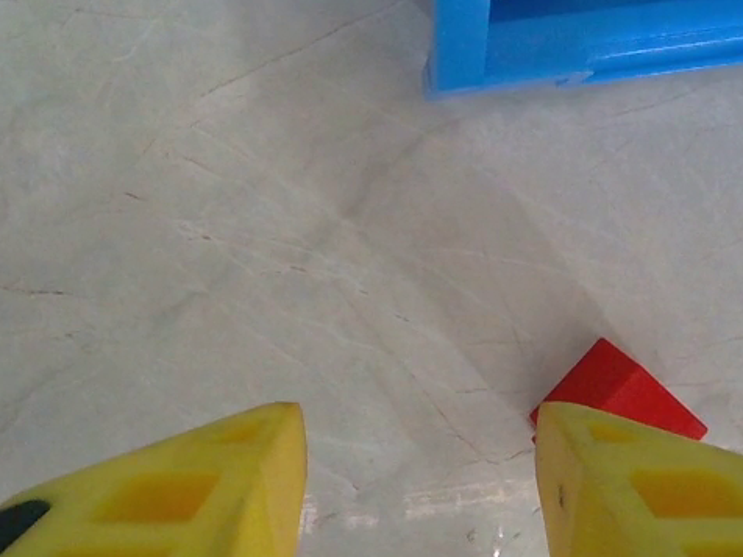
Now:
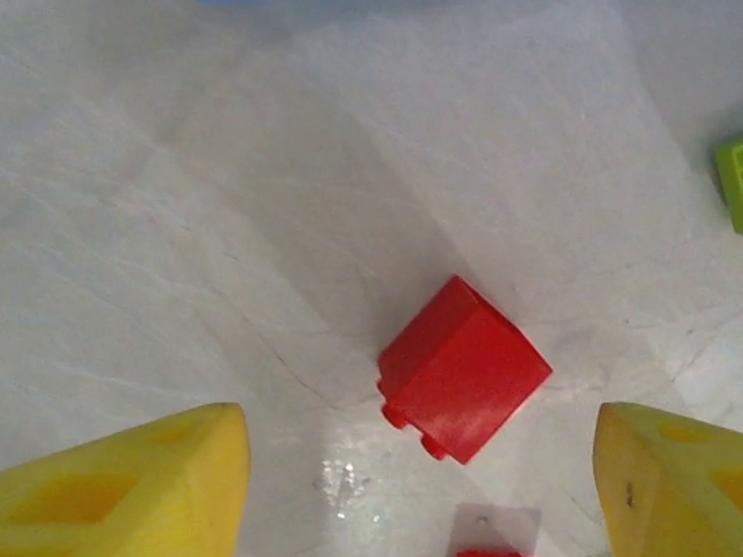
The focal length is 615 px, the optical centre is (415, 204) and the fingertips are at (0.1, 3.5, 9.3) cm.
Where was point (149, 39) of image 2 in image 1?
[341, 129]
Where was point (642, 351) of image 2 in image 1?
out of view
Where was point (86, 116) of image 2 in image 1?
[286, 194]
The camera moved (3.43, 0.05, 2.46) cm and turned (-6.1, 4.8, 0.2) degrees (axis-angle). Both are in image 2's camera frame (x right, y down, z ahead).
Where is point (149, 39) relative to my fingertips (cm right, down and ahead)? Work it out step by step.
In image 1: (341, 129)
Lens distortion: small
Corrected for the turn = (341, 129) rotated by (6.1, -4.8, -0.2) degrees = (286, 60)
Parallax in x = 286 - 149 = 137 px
Pixels from centre = 286 - 415 = -129 px
Depth = (focal length * move right - pixels from centre * move ahead) / parallax = (615 * 3.43 - (-129) * 2.46) / 137 = (2109.45 - (-317.34)) / 137 = 2426.79 / 137 = 17.7 cm
Right of the camera = (x - centre x) * depth / focal length = (149 - 415) * 17.7 / 615 = -7.7 cm
Down from the camera = (y - centre y) * depth / focal length = (39 - 204) * 17.7 / 615 = -4.7 cm
Offset = (right, down, depth) - fingertips = (-7.7, -4.7, 17.7) - (0.1, 3.5, 9.3) = (-7.8, -8.2, 8.4) cm
Between the fingers? no
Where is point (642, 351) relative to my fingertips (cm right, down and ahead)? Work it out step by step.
In image 1: out of view, so can't triangulate
Depth by eye ~ 21.5 cm
Right of the camera = (x - centre x) * depth / focal length = (642 - 415) * 21.5 / 615 = 7.9 cm
Down from the camera = (y - centre y) * depth / focal length = (351 - 204) * 21.5 / 615 = 5.1 cm
Offset = (right, down, depth) - fingertips = (7.9, 5.1, 21.5) - (0.1, 3.5, 9.3) = (7.8, 1.6, 12.2) cm
Between the fingers? no
